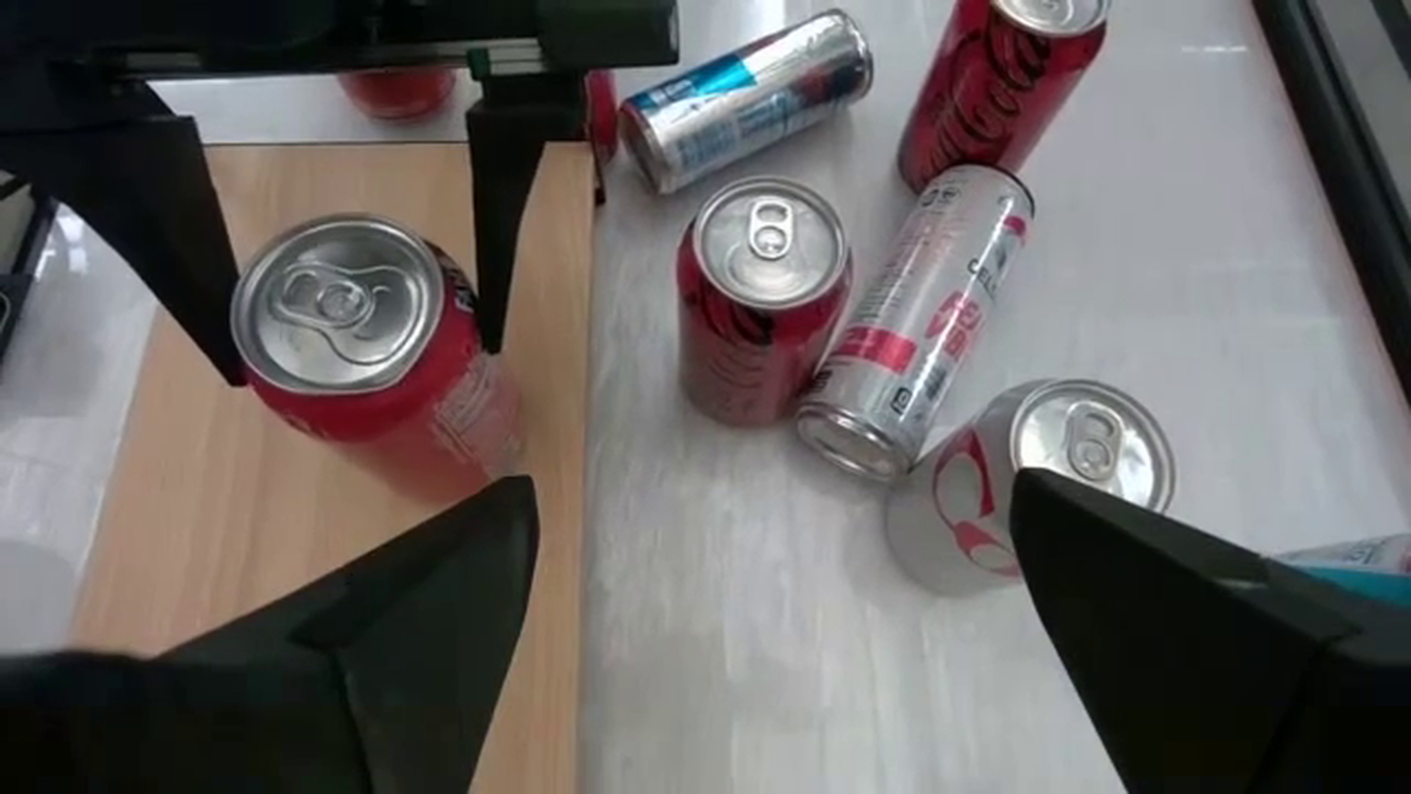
Which lies at a shorter distance from the camera: the red can at (1021, 45) or the silver-topped can at (1070, 428)?
=> silver-topped can
I'd like to know the width of the silver can at (898, 351). Give it in mm. Just the number.
=> 52
What's the distance from my viewpoint to the silver can at (898, 351)? Give it in mm. Just the number.
=> 311
Looking at this picture, how long is the silver can at (898, 351)? Give it in mm. Just the number.
=> 163
